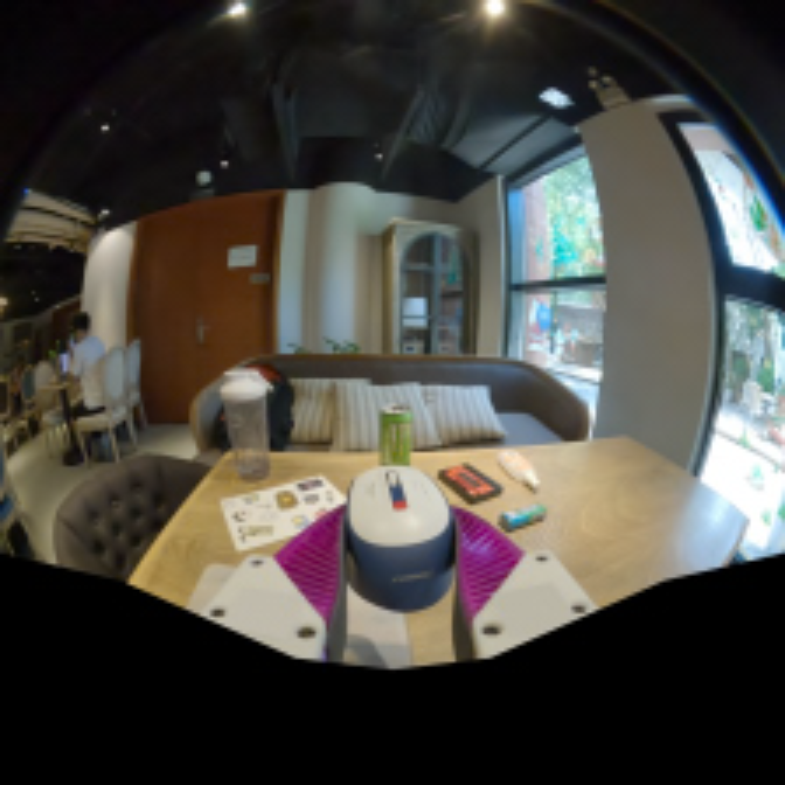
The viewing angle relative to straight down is 76 degrees.
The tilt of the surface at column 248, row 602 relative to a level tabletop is 10 degrees.
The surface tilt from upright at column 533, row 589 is 80 degrees.
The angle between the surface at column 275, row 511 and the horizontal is 1 degree.
